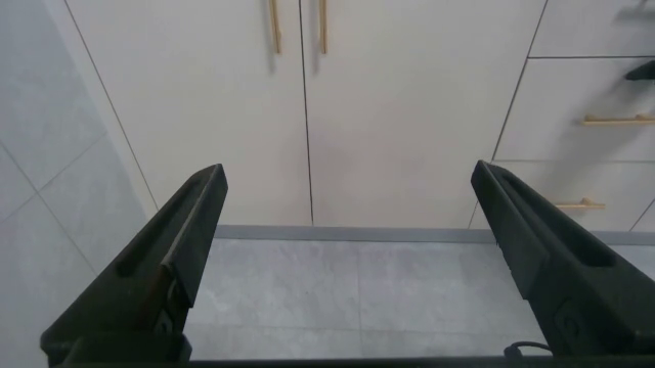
Of the two, the spot at (410, 79) and the spot at (549, 186), which is closest to the camera?
[A] the spot at (410, 79) [B] the spot at (549, 186)
A
whats closer to the camera the cabinet doors @ (311, 102) or the spot at (231, 343)
[A] the cabinet doors @ (311, 102) [B] the spot at (231, 343)
A
Range to the spot at (322, 163)?
[A] 42.3 centimetres [B] 77.2 centimetres
B
Which is farther out, the spot at (407, 323) or the spot at (257, 235)?
[A] the spot at (407, 323) [B] the spot at (257, 235)
B
What depth would a depth sensor at the camera report for the spot at (302, 83)?
[A] 65.1 centimetres [B] 469.3 centimetres [C] 125.7 centimetres [D] 242.9 centimetres
A
Next, the distance between the cabinet doors @ (311, 102) and the spot at (257, 235).
[A] 23.3 centimetres [B] 105.6 centimetres [C] 49.6 centimetres
C
